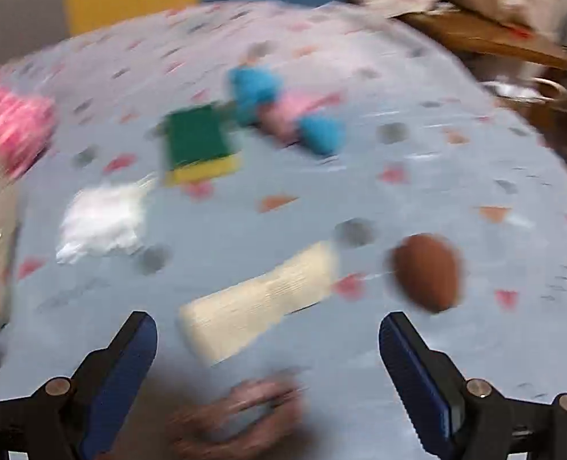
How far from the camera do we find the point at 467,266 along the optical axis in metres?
0.274

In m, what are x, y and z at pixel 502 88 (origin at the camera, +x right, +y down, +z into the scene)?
(0.588, -0.371, 0.747)

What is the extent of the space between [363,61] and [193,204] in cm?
34.7

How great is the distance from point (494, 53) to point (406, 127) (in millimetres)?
559

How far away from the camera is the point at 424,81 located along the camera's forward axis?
49.4 centimetres

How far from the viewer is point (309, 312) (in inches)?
9.92

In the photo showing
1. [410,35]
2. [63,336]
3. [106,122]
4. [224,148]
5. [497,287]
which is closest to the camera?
[63,336]

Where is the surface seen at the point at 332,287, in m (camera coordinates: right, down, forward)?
(0.037, 0.044, 0.266)

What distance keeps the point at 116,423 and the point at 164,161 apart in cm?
33.0

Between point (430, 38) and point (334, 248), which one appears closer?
point (334, 248)

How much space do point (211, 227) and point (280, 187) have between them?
0.079m

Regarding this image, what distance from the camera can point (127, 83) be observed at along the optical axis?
507 millimetres

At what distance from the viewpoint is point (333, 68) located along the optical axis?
0.432 metres

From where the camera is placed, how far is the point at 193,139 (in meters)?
0.345

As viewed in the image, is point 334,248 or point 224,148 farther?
point 224,148

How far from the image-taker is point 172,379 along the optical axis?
0.708 ft

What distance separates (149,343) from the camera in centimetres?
10.4

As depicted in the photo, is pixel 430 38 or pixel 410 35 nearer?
pixel 410 35

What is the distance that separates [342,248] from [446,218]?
110 mm

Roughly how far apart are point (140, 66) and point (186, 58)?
96 millimetres

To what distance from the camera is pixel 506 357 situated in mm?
217

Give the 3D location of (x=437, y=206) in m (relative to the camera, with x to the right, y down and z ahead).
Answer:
(0.150, -0.022, 0.318)

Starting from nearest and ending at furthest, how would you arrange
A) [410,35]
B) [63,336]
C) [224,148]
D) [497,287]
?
1. [63,336]
2. [497,287]
3. [224,148]
4. [410,35]
